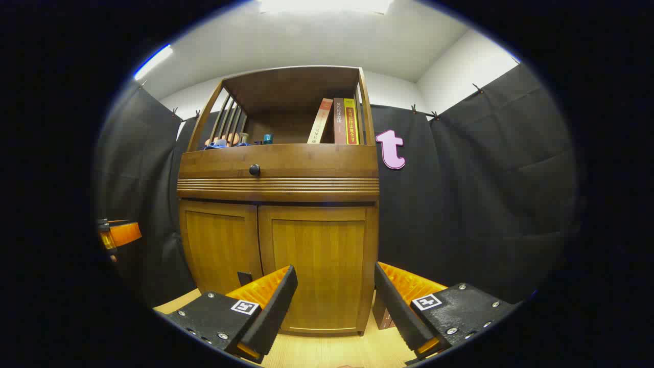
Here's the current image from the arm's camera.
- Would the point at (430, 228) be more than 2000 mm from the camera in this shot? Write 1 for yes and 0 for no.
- 0
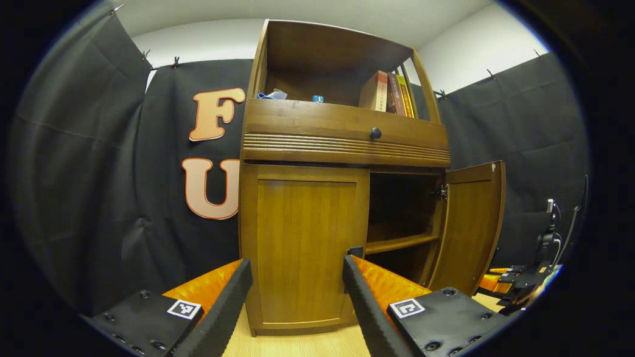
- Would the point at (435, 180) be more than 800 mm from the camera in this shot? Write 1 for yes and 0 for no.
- 0
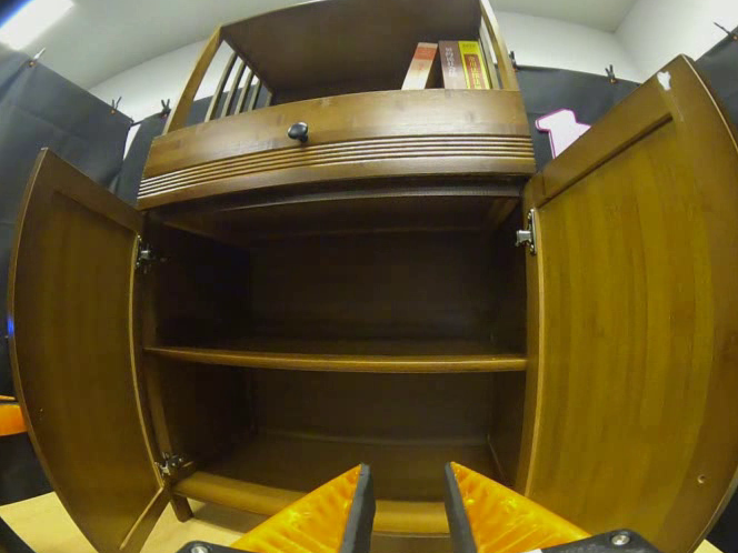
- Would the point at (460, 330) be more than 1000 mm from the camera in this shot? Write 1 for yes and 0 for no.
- 0
